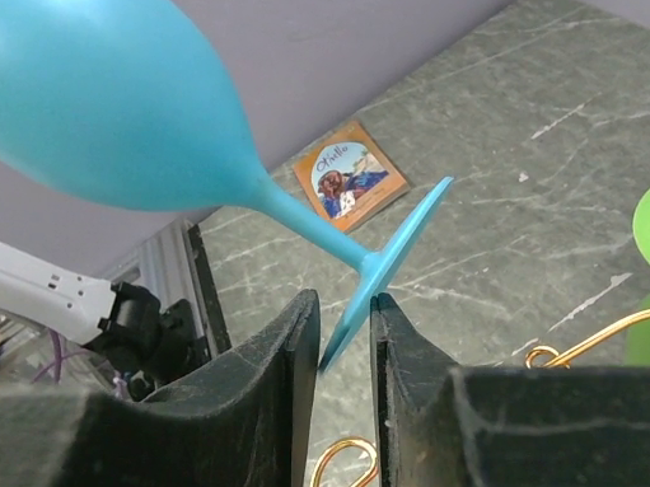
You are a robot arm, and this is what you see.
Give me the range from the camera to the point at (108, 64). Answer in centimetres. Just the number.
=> 15.0
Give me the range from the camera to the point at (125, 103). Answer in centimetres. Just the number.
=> 15.2
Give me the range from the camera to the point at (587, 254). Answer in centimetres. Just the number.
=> 50.4
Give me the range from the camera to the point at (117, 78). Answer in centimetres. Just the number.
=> 15.1
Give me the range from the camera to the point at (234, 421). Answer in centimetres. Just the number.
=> 6.9
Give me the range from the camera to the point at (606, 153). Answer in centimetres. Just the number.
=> 56.0
